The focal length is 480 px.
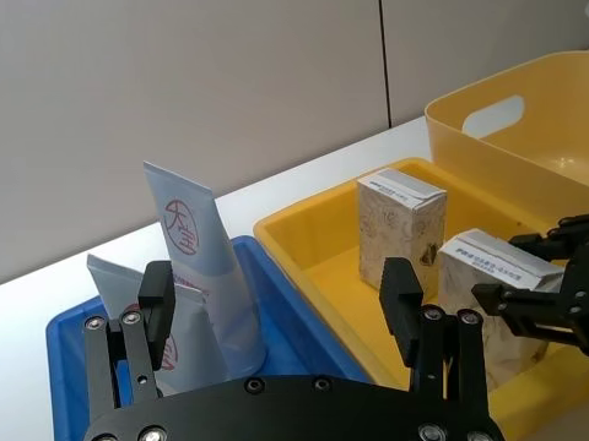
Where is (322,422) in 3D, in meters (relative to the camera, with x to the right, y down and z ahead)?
(0.006, 0.045, 0.109)

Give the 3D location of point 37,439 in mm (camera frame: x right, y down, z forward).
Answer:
(-187, 160, 337)

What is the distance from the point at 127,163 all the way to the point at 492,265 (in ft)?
1.297

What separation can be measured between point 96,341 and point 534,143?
511 millimetres

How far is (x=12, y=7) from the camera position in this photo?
399mm

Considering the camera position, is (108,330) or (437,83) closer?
(108,330)

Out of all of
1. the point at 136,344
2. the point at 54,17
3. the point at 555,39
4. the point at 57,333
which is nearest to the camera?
the point at 136,344

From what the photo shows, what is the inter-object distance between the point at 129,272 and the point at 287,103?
0.424 m

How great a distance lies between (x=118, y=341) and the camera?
0.148 m

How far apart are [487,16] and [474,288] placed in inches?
23.05

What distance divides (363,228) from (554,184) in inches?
5.51

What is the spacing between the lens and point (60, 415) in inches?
11.42

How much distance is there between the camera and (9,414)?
1.167 feet

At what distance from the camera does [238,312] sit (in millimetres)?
320

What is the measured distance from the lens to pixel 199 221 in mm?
284

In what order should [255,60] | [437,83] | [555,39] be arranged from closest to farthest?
1. [255,60]
2. [437,83]
3. [555,39]

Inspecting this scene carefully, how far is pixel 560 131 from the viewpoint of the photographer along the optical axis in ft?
1.694

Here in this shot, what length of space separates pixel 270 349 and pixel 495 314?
190mm

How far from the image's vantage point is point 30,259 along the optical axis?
0.503 metres

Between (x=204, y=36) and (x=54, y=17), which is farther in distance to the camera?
(x=204, y=36)

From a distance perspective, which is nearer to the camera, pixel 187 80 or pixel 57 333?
pixel 57 333

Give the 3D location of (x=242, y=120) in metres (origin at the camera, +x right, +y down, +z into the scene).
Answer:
(-0.064, -0.121, 0.581)

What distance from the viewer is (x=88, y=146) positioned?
0.489 metres
